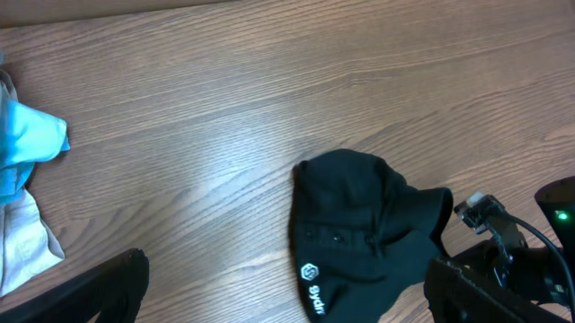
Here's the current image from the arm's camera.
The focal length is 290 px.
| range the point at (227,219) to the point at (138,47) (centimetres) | 26.7 |
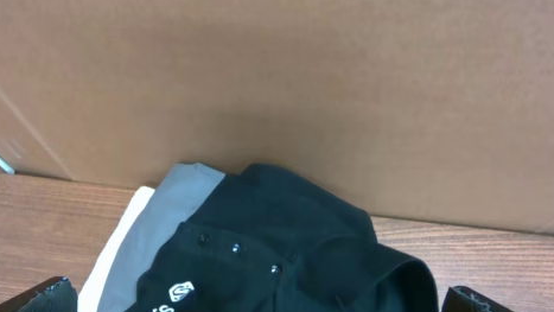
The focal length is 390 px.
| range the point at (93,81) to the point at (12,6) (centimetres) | 8.9 |
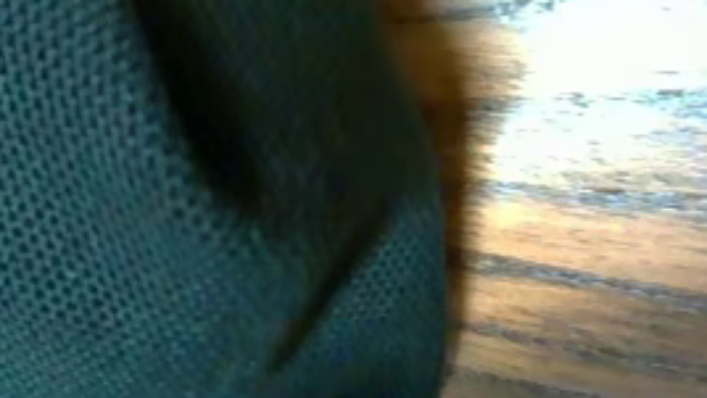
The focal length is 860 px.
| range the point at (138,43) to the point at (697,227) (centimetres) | 4.8 |
